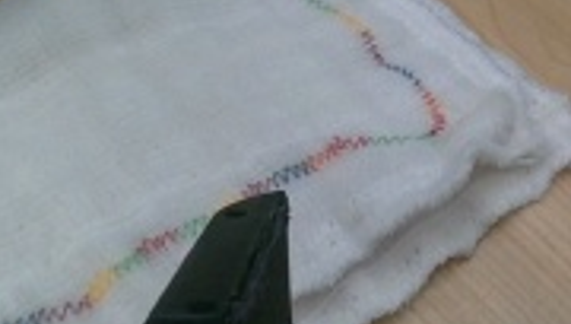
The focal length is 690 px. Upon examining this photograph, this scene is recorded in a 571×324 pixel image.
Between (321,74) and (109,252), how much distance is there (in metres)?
0.077

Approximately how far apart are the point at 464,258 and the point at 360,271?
30mm

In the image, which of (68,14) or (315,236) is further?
(68,14)

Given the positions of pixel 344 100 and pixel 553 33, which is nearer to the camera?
pixel 344 100

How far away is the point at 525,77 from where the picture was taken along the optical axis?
211 millimetres

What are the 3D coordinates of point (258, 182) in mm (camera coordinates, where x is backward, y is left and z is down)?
(-184, 6, 6)

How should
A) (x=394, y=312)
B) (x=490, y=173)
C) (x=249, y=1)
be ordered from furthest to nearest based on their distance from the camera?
(x=249, y=1) → (x=490, y=173) → (x=394, y=312)

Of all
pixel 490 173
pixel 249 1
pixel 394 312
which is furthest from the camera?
pixel 249 1

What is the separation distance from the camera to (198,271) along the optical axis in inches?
3.14

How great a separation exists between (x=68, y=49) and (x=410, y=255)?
112mm

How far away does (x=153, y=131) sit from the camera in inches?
7.63

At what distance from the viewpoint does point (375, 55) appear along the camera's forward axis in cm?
20.9

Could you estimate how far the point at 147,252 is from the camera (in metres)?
0.174

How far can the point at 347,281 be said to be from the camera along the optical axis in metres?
0.174

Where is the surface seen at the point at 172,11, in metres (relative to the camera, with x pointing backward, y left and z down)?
(-0.216, 0.033, -0.045)

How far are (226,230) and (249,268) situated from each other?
1.1cm

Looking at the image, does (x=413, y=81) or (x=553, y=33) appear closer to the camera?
(x=413, y=81)

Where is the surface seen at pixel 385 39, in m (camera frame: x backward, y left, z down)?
(-0.213, -0.031, -0.038)

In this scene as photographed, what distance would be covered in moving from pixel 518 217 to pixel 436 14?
0.242ft

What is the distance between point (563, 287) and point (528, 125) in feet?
0.165

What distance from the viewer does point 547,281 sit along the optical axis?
17.7 centimetres

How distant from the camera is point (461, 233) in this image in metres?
0.184

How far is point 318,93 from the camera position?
0.200 metres
